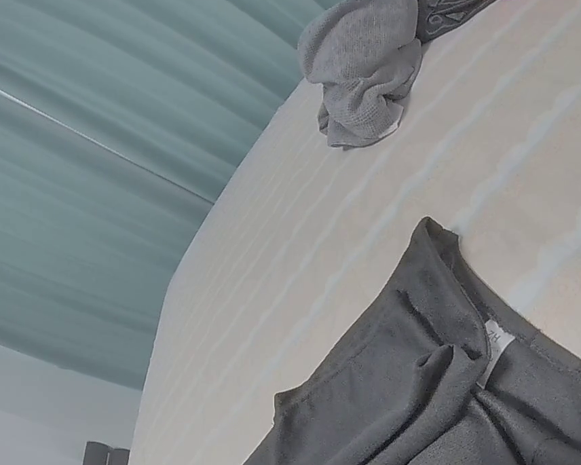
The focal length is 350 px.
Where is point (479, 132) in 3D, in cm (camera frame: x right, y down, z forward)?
(13.5, -8.2, 24.3)

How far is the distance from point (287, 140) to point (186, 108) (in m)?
0.946

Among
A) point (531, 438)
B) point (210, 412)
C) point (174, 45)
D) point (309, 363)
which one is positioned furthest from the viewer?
point (174, 45)

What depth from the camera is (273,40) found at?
1474 millimetres

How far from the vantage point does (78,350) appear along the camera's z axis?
7.533 ft

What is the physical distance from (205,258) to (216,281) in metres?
0.296

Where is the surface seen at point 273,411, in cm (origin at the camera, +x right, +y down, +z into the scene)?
(-2.2, 15.9, 29.8)

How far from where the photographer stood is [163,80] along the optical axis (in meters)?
1.533

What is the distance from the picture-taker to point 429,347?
0.160 meters

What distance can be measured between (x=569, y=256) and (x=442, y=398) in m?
0.092

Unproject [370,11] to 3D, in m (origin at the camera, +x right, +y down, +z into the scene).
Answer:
(0.082, -0.281, 0.420)

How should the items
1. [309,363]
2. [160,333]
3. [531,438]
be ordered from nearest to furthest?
[531,438], [309,363], [160,333]

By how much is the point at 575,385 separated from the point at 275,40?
163.0 cm

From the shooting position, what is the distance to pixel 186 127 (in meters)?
1.642

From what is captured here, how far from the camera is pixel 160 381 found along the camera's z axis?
2.799 ft

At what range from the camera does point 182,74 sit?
5.004ft

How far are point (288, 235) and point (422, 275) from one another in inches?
11.64

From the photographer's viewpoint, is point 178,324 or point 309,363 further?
point 178,324

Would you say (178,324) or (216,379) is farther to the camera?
(178,324)

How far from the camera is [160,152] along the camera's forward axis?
168.8cm

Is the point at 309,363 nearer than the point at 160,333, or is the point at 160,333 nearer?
the point at 309,363

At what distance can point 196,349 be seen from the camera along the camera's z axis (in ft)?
2.100

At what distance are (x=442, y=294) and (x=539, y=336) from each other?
0.057 meters
